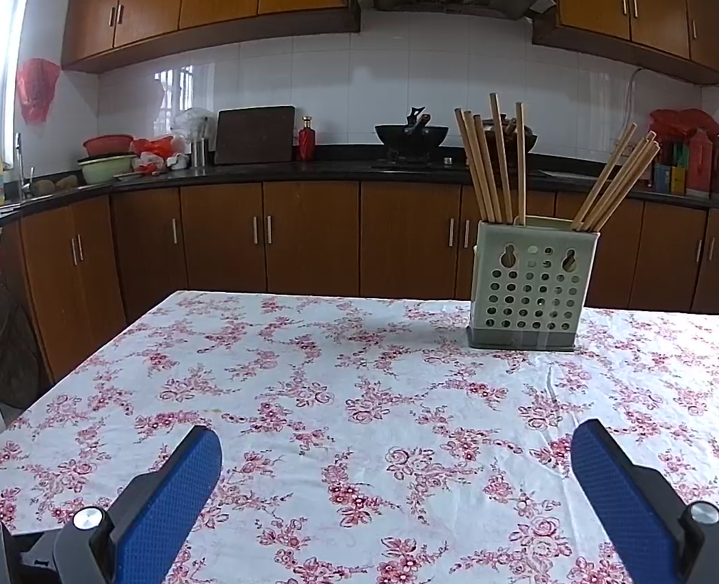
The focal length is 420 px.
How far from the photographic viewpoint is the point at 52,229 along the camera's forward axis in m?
1.314

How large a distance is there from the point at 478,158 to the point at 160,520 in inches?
14.62

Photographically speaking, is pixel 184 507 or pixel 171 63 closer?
pixel 184 507

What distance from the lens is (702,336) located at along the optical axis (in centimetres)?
47.0

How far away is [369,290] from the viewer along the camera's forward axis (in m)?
1.689

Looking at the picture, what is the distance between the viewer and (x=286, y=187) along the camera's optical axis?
1.581 m

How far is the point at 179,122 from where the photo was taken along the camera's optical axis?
2019mm

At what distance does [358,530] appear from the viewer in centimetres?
22.6

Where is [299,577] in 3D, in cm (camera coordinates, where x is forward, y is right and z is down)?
(19.2, -3.6, 15.6)

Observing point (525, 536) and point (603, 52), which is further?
point (603, 52)

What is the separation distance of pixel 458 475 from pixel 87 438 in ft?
0.986

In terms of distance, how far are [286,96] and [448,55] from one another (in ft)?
2.800

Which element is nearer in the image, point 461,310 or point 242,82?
point 461,310

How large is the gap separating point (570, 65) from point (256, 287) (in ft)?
6.335

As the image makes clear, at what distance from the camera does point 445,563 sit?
19.9 cm

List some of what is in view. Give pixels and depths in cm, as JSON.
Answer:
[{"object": "kitchen counter", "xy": [262, 173], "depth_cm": 160.3}, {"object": "wok", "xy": [410, 135], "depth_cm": 162.5}, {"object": "floral cloth", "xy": [330, 409], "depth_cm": 35.1}, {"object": "pale green perforated utensil holder", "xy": [527, 289], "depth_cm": 43.3}]

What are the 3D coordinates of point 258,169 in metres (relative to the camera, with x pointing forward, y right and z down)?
(1.761, -0.448, -0.536)

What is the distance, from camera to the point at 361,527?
22.9 cm
